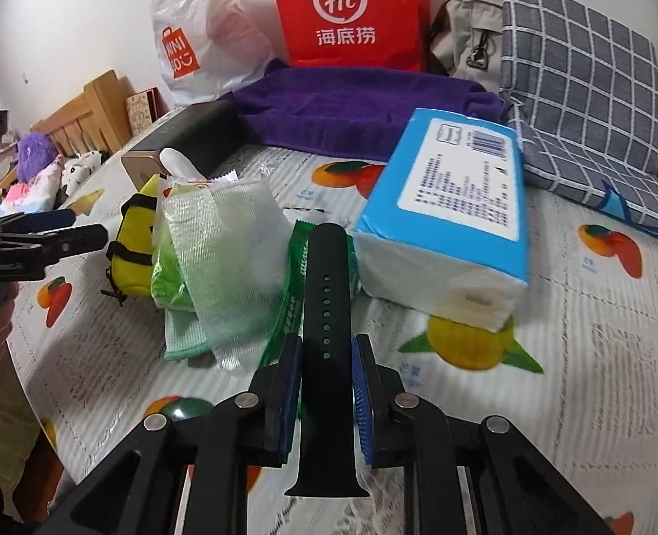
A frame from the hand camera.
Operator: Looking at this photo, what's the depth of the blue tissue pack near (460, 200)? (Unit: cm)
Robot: 14.4 centimetres
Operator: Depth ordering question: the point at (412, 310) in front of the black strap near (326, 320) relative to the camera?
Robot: no
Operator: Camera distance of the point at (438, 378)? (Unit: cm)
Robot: 14.5 centimetres
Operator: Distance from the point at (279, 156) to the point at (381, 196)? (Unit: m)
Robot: 0.187 metres
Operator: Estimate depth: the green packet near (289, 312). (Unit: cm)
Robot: 16.3 centimetres
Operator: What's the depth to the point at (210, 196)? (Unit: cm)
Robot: 15.9 centimetres
